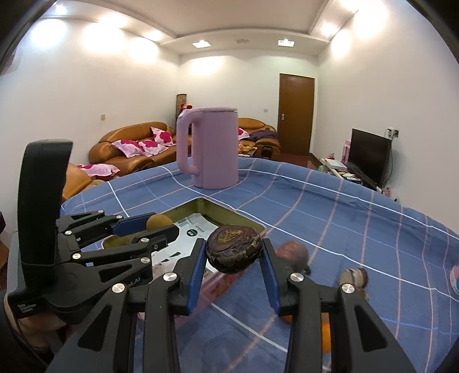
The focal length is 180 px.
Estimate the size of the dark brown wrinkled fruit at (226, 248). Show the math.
Physical span: about 3.4 cm
Edges: (206, 247), (260, 251)
Span in the image = sqrt((260 - 206)^2 + (251 - 247)^2) = 54 px
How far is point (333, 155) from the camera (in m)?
2.145
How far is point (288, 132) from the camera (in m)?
3.968
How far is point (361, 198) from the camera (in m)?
0.330
